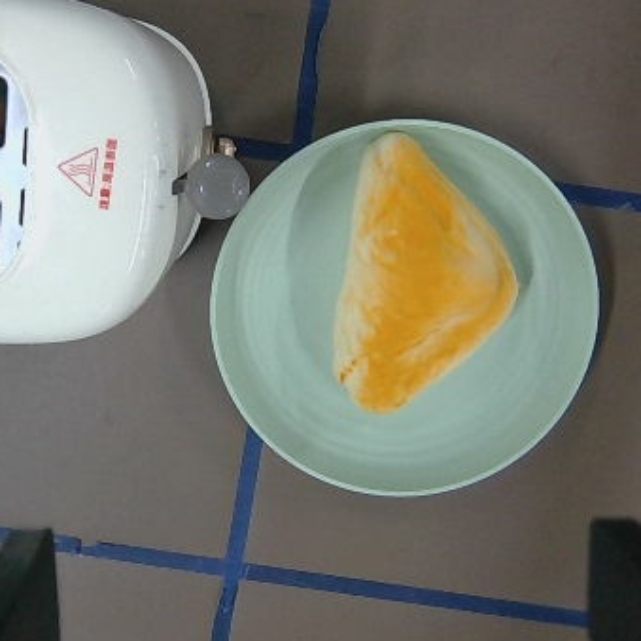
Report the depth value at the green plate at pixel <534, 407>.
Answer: 0.463 meters
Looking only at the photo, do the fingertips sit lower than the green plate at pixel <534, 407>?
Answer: Yes
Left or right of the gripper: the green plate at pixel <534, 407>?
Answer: Right
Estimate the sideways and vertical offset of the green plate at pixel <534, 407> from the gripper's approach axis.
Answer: Right by 0.136 meters; down by 0.071 meters
